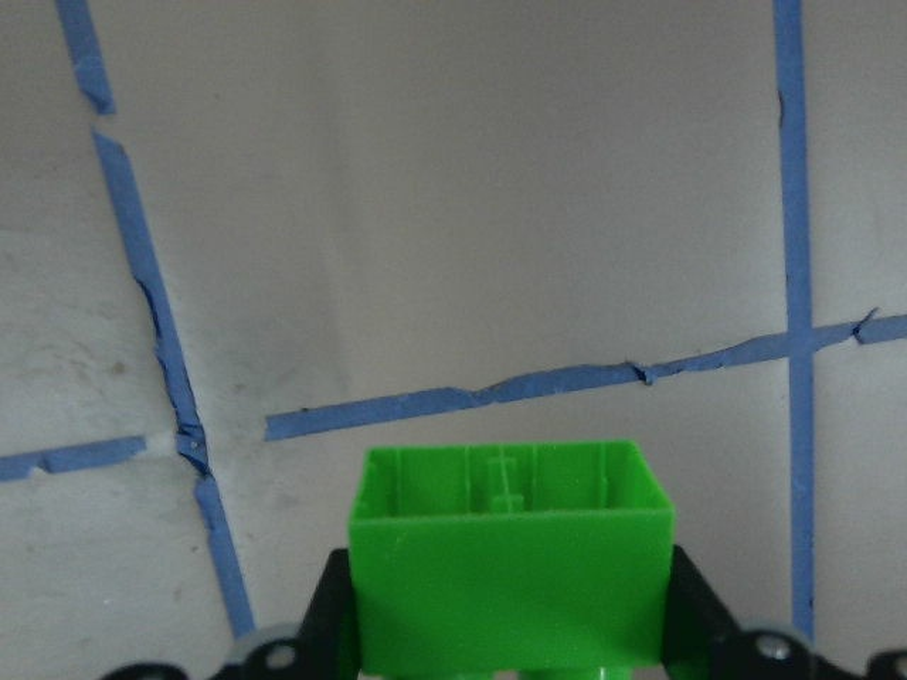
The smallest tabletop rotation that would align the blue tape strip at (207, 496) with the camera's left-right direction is 81 degrees.
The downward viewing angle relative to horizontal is 75 degrees.
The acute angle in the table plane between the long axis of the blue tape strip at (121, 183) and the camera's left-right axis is 81 degrees.
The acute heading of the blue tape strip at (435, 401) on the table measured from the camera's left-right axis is 8 degrees.
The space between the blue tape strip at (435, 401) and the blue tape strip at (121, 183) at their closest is 0.02 m.
